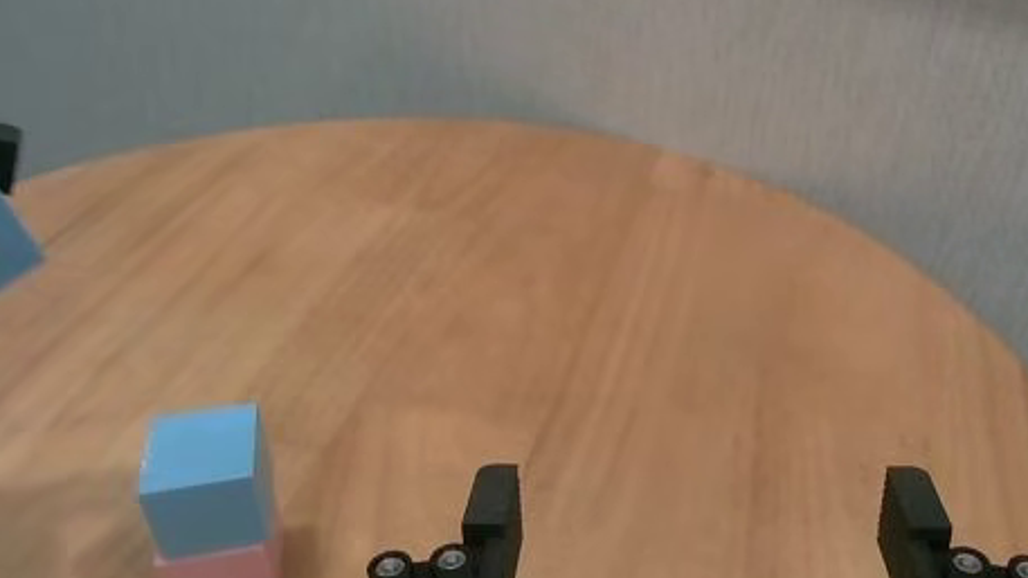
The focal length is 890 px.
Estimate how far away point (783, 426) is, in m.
0.359
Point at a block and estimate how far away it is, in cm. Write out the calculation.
Pixel: (205, 475)
Endpoints: (193, 413), (216, 550)
Apparent span = sqrt((216 - 193)**2 + (550 - 413)**2) = 139 px
Physical span ~ 4.1 cm
Depth = focal length * physical span / apparent span = 890 * 4.1 / 139 = 26.3 cm
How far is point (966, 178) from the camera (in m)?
0.466
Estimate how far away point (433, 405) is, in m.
0.358
